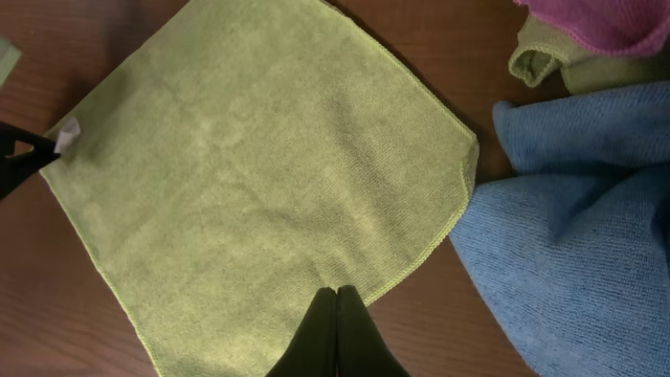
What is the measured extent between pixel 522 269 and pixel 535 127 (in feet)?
0.278

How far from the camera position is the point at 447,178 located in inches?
9.59

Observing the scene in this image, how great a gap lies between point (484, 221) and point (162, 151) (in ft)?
0.868

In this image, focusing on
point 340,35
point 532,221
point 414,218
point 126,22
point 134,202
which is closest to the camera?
point 532,221

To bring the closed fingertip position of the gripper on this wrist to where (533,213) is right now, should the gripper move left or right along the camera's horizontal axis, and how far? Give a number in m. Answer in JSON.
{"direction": "right", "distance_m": 0.115}

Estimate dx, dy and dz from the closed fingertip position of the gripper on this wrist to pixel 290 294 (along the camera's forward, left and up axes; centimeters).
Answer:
(16.4, 3.1, -4.8)

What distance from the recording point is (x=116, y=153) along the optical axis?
309mm

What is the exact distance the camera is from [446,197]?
0.787ft

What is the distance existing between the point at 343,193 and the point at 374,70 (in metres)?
0.099

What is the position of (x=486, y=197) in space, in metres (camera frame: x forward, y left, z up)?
(0.213, -0.097, -0.007)

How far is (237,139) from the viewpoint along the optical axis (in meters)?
0.284

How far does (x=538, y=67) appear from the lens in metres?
0.215

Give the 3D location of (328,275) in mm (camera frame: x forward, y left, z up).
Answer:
(255, 3, -67)

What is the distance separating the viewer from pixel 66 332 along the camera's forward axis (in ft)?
0.979

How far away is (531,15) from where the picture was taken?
23.0 cm

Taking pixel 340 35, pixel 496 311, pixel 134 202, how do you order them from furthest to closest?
pixel 134 202, pixel 340 35, pixel 496 311

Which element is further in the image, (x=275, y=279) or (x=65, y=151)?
(x=65, y=151)

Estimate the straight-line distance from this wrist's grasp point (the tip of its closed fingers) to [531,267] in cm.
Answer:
14.7

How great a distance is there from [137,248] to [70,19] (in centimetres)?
24.8

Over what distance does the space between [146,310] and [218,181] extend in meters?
0.125

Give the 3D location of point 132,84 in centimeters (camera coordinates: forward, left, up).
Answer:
(31.5, 18.6, 9.6)

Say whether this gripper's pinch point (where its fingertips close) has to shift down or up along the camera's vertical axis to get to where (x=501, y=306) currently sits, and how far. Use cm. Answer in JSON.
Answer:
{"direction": "down", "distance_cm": 3.9}

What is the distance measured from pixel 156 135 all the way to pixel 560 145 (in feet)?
1.019

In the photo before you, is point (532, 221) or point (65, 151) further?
point (65, 151)

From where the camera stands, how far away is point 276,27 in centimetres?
28.9

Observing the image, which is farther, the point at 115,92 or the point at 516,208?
the point at 115,92

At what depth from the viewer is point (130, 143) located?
0.307m
